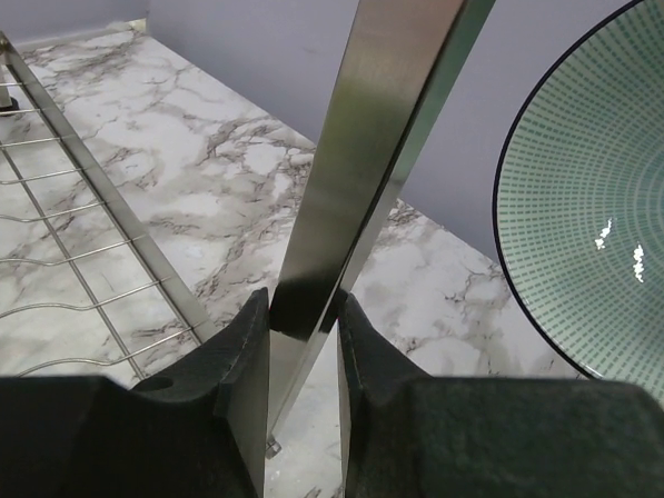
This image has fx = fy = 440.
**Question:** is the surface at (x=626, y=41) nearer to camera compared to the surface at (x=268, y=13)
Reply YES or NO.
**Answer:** YES.

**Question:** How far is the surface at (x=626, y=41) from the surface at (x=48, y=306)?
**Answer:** 33.0 cm.

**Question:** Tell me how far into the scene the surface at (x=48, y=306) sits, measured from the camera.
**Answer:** 28.5 cm.

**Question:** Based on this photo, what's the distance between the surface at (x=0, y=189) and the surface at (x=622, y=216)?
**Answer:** 40.5 cm.

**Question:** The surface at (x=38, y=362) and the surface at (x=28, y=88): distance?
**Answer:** 29.0 cm.

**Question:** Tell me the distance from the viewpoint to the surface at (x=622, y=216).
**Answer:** 14.0 cm.

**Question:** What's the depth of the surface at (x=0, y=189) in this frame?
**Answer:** 33.4 cm.

